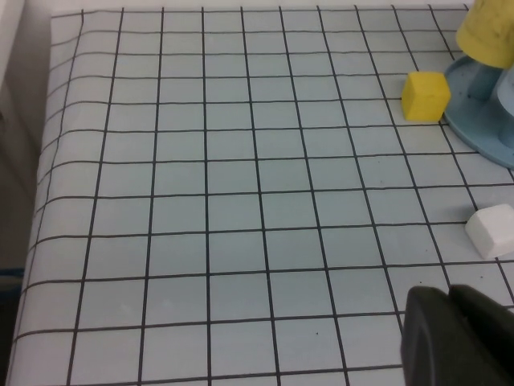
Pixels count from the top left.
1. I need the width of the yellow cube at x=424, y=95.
5.4cm.
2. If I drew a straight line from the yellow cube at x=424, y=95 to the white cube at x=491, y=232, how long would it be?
17.2cm.
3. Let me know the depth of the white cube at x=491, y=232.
43.5cm.
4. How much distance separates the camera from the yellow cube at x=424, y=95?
53.0cm.
